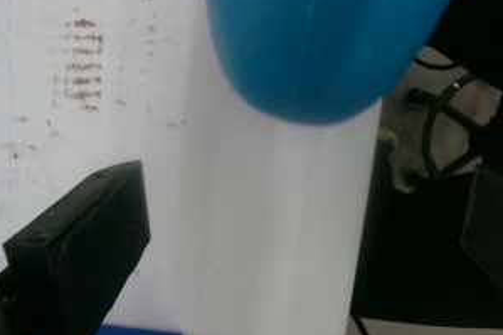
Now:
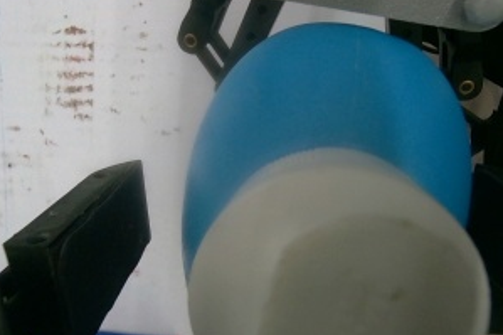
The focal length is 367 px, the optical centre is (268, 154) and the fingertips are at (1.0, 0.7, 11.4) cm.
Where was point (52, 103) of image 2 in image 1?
[60, 94]
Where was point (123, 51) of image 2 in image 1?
[132, 44]
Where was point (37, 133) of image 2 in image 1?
[44, 124]
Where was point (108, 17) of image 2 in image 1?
[118, 11]
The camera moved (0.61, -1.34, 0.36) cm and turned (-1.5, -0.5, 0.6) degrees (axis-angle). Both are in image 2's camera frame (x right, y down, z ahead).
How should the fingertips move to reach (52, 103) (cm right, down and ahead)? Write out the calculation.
Match in image 1: (60, 94)
Lens distortion: small
Corrected for the turn = (60, 94) rotated by (1.5, 0.5, -0.6) degrees = (63, 87)
Parallax in y = 87 − 103 = -16 px
Pixels from centre = 87 − 154 = -67 px
Depth = (focal length × move down − pixels from centre × move ahead) ÷ parallax = (367 × (-1.34) − (-67) × 0.36) ÷ (-16) = (-491.78 − (-24.12)) ÷ (-16) = -467.66 ÷ (-16) = 29.2 cm
Right of the camera = (x − centre x) × depth ÷ focal length = (52 − 268) × 29.2 ÷ 367 = -17.2 cm
Down from the camera = (y − centre y) × depth ÷ focal length = (103 − 154) × 29.2 ÷ 367 = -4.1 cm
From the fingertips = (right, down, depth) − fingertips = (-17.2, -4.1, 29.2) − (1.0, 0.7, 11.4) = (-18.2, -4.8, 17.8) cm
Would the fingertips close on that exact spot? no
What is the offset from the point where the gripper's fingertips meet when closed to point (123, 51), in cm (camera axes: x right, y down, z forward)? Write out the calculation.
Match in image 1: (132, 44)
Lens distortion: small
Corrected for the turn = (132, 44) rotated by (1.5, 0.5, -0.6) degrees = (133, 35)
Parallax in y = 35 − 51 = -16 px
Pixels from centre = 35 − 154 = -119 px
Depth = (focal length × move down − pixels from centre × move ahead) ÷ parallax = (367 × (-1.34) − (-119) × 0.36) ÷ (-16) = (-491.78 − (-42.84)) ÷ (-16) = -448.94 ÷ (-16) = 28.1 cm
Right of the camera = (x − centre x) × depth ÷ focal length = (123 − 268) × 28.1 ÷ 367 = -11.1 cm
Down from the camera = (y − centre y) × depth ÷ focal length = (51 − 154) × 28.1 ÷ 367 = -7.9 cm
From the fingertips = (right, down, depth) − fingertips = (-11.1, -7.9, 28.1) − (1.0, 0.7, 11.4) = (-12.1, -8.6, 16.7) cm
Would the fingertips close on that exact spot? no
